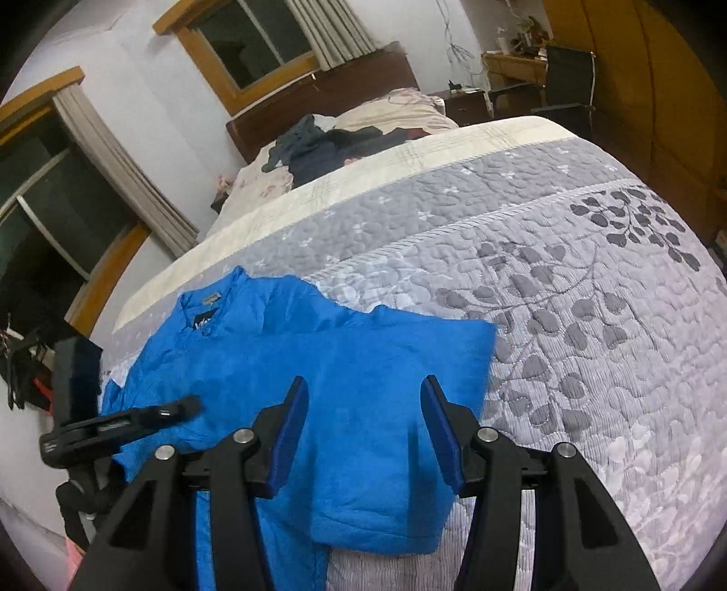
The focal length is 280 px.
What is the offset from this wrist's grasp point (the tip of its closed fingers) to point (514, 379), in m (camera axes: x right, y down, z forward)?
(0.108, 0.014, 0.049)

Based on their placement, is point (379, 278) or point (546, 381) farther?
point (379, 278)

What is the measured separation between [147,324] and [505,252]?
747mm

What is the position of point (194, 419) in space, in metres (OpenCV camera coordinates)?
(-0.159, 0.102, 0.210)

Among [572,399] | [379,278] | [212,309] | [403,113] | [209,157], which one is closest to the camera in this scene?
[572,399]

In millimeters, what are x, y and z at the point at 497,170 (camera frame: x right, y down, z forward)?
(188, -196, 325)

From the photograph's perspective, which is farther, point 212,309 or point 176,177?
point 176,177

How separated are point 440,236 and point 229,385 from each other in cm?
26.3

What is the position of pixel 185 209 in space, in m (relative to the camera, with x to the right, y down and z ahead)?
(-1.652, -0.930, 2.064)

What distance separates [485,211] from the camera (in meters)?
0.287

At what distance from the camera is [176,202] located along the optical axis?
1.939 meters

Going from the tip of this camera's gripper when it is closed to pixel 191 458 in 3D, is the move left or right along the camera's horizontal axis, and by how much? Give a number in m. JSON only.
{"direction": "left", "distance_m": 0.056}

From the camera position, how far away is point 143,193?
1.531 metres

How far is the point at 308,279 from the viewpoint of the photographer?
0.341 m

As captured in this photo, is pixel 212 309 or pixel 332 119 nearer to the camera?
pixel 212 309

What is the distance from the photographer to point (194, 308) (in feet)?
1.363

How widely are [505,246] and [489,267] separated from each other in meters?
0.034

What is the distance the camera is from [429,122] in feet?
4.528

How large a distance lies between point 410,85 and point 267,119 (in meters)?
1.398

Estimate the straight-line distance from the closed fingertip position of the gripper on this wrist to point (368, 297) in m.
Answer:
0.162

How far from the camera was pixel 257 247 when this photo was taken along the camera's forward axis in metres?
0.459

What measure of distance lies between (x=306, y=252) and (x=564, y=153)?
0.429m

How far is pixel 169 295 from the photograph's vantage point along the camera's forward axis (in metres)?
0.559

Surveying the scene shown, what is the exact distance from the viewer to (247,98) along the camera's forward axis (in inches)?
80.53

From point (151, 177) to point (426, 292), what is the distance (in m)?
2.568

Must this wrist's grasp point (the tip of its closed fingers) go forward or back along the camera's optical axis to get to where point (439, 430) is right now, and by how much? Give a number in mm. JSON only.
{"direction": "back", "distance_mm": 41}

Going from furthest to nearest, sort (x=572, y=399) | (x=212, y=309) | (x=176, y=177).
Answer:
1. (x=176, y=177)
2. (x=212, y=309)
3. (x=572, y=399)
